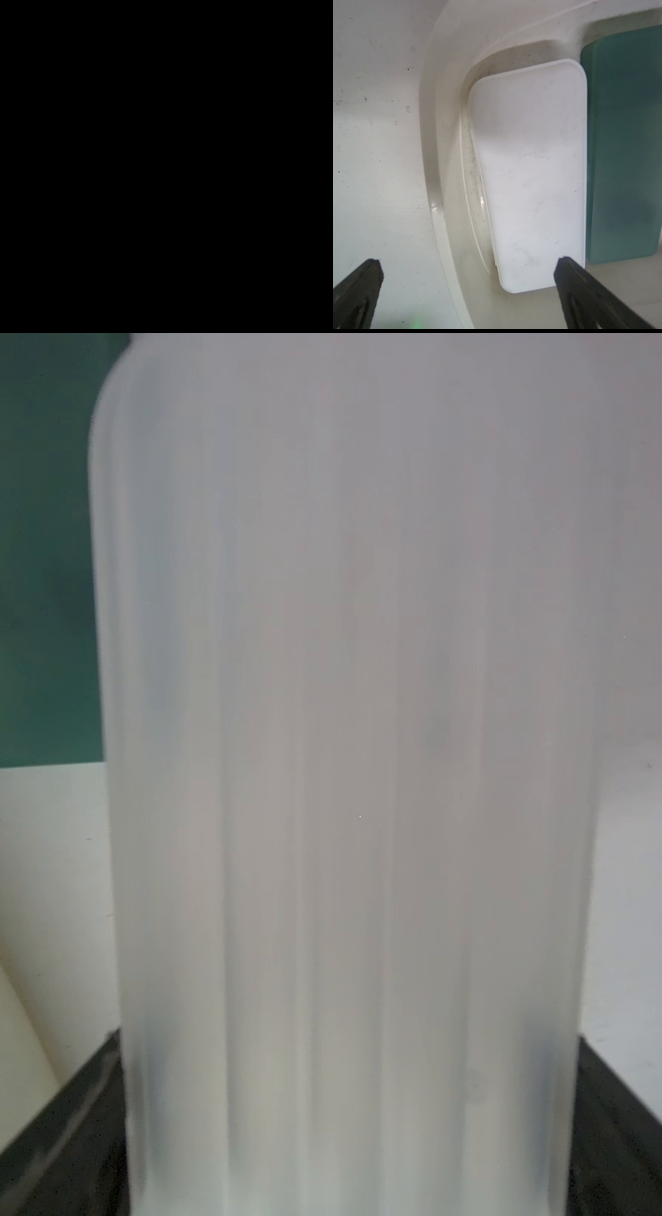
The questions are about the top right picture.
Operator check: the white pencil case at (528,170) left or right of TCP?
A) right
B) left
A

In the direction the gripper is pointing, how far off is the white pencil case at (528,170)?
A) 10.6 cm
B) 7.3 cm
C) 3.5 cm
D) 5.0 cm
B

